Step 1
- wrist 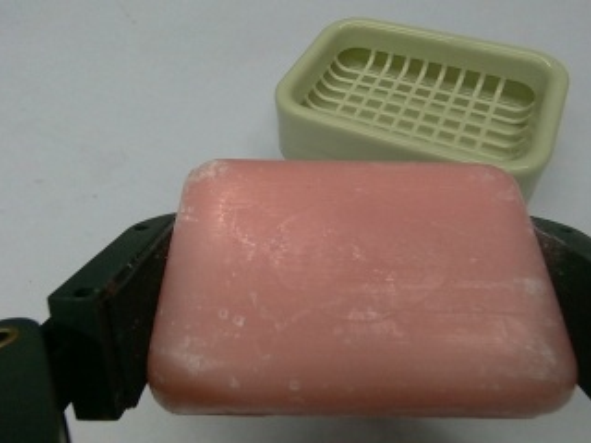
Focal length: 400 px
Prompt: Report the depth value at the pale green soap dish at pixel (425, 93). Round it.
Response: Somewhere near 21cm.

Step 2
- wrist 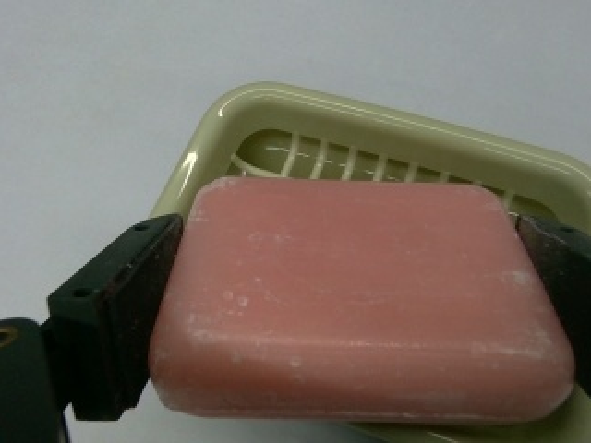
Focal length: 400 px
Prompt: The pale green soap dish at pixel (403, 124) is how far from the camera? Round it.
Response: About 12cm from the camera.

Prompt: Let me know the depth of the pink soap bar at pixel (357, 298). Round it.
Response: Roughly 7cm from the viewpoint.

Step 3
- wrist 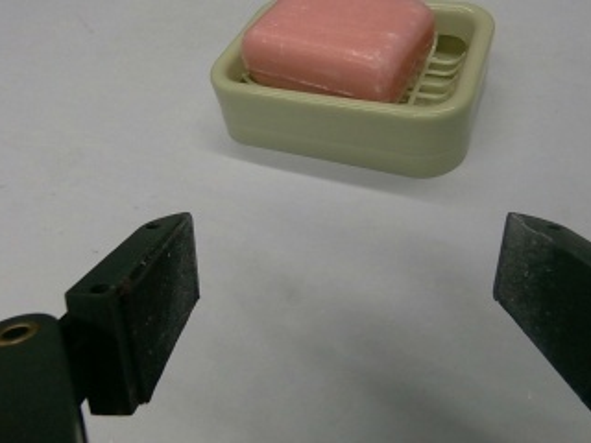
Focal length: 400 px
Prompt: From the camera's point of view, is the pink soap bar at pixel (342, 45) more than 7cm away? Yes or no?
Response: yes

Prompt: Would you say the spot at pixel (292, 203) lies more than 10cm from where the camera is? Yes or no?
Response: yes

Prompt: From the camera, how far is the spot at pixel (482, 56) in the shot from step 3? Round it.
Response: It's 16cm away.

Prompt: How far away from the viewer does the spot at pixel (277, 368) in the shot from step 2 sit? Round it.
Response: Roughly 7cm from the viewpoint.

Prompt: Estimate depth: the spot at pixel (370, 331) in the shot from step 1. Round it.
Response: Depth: 7cm.

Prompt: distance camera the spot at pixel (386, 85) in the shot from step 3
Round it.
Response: About 16cm from the camera.

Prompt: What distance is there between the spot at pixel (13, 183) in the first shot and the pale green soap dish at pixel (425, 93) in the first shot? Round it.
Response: Estimated: 22cm.

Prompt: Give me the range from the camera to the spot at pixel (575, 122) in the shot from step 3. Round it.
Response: Around 17cm.

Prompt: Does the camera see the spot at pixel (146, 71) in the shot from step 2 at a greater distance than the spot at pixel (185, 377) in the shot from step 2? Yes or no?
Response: yes

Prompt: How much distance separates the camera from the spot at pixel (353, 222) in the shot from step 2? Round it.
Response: 8cm.

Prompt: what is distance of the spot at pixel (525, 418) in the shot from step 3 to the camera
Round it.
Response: Maybe 12cm.

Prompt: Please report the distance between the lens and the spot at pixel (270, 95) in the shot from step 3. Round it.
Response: Looks like 17cm.

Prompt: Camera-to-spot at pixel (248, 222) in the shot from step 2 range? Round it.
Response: 8cm.

